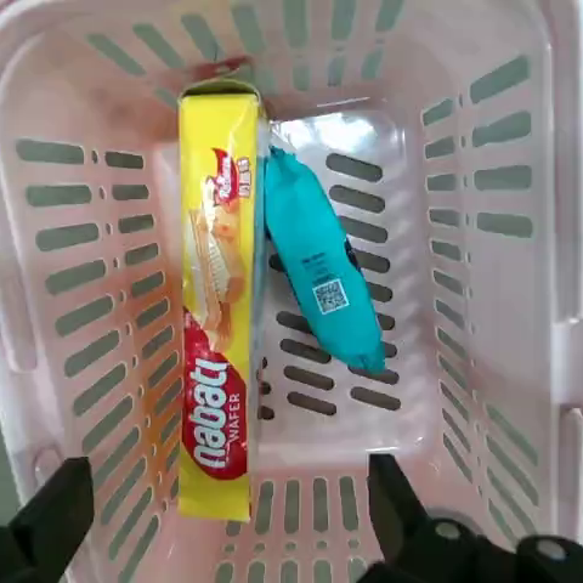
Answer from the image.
Input: Would the gripper still be short of the long yellow packet located at x=216, y=389 after advancing 1 inch in the direction it points? Write 1 for yes and 0 for no.
Output: 1
Input: Question for the scene: gripper goes 8 inches ahead in its facing direction — is the small teal packet located at x=316, y=277 still beyond it? Write 1 for yes and 0 for no.
Output: 0
Input: how far sideways is the long yellow packet located at x=216, y=389 from the tool tip
Measure in inches.
Output: Should be 0.4 inches left.
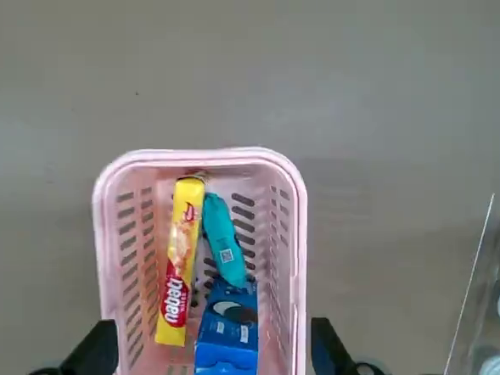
Input: Would the gripper still be short of the upright blue packet located at x=225, y=347 after advancing 7 inches in the direction it points? Write 1 for yes and 0 for no.
Output: 0
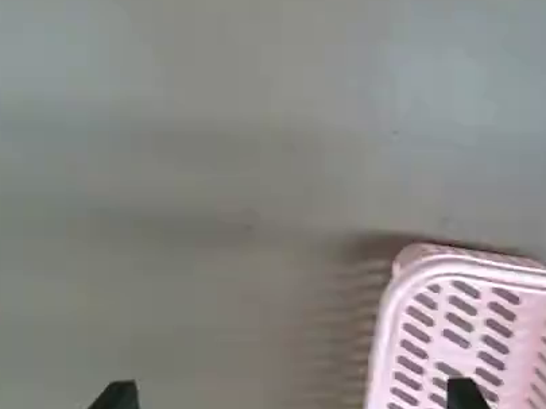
Input: Would the gripper still be short of the pink basket located at x=514, y=274 after advancing 10 inches in the direction it points? Write 1 for yes and 0 for no.
Output: 0
